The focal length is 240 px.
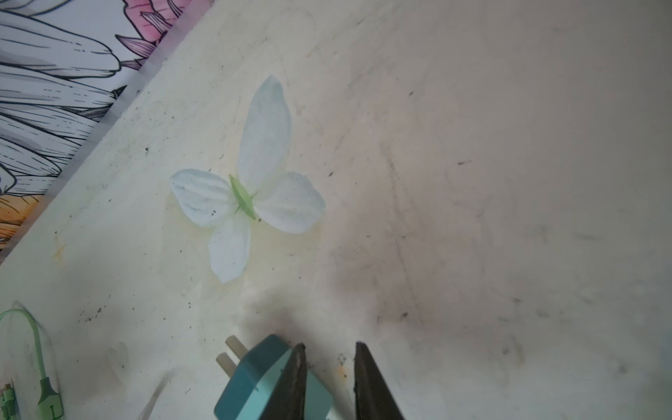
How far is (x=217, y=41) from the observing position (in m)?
0.147

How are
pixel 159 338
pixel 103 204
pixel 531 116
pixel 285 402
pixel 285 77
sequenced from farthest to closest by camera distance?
1. pixel 103 204
2. pixel 159 338
3. pixel 285 77
4. pixel 531 116
5. pixel 285 402

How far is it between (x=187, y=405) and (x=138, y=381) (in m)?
0.060

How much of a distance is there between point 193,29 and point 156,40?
0.239 ft

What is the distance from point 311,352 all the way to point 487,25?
0.155 metres

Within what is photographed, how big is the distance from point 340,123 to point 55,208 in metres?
0.320

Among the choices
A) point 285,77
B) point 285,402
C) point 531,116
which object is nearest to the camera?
point 285,402

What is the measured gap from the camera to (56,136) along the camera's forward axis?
237mm

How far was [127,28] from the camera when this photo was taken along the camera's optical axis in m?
0.182

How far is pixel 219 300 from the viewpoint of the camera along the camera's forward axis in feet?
0.493

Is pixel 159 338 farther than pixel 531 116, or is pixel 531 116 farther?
pixel 159 338

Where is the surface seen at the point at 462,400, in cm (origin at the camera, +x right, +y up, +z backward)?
(5.4, -6.8, -9.6)

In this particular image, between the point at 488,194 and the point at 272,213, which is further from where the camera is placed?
the point at 272,213

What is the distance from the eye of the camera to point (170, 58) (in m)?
0.165

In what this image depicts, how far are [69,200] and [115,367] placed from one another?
15.8 cm

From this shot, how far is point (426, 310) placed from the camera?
0.330ft

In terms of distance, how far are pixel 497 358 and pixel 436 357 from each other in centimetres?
2.2

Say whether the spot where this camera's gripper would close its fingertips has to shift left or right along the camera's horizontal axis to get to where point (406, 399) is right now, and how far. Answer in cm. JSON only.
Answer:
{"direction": "right", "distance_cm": 3.5}

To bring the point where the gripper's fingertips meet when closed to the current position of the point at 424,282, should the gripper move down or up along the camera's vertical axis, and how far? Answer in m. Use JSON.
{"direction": "up", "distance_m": 0.026}

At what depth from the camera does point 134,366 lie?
192mm

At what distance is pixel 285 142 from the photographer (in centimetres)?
12.8

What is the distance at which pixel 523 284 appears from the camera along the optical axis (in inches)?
3.42

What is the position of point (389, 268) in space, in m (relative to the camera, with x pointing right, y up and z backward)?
(0.027, -0.020, -0.107)

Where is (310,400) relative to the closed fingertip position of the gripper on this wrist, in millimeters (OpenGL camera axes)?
(-8, -28, -16)

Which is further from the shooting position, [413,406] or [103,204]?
[103,204]

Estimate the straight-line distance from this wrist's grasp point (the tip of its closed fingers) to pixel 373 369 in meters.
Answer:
0.024

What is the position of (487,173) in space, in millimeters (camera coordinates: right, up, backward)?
(61, 18, -91)
